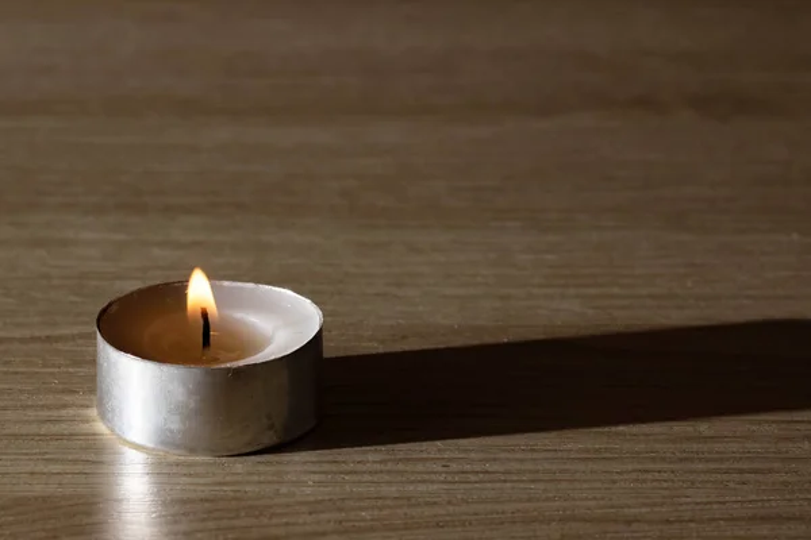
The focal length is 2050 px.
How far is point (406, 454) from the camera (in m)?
0.34
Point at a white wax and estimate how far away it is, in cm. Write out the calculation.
Pixel: (231, 327)
Edge pixels: (99, 327), (321, 321)
Size in the image = √((321 - 99)² + (327 - 321)²) = 222 px
Physical size ≈ 3.9 cm
Distance from the camera = focal length × physical size / size in the image = 2050 × 3.9 / 222 = 36.0 cm
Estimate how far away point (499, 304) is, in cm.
40.7
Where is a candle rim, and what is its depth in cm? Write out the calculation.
Pixel: (212, 366)
Edge pixels: (96, 326), (323, 323)
Size in the image = √((323 - 96)² + (326 - 323)²) = 227 px
Physical size ≈ 3.7 cm
Distance from the camera = focal length × physical size / size in the image = 2050 × 3.7 / 227 = 33.4 cm
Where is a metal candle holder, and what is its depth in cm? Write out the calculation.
Pixel: (212, 389)
Edge pixels: (96, 381), (315, 370)
Size in the image = √((315 - 96)² + (381 - 370)²) = 219 px
Physical size ≈ 3.6 cm
Distance from the camera = focal length × physical size / size in the image = 2050 × 3.6 / 219 = 33.7 cm
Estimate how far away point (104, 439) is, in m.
0.35
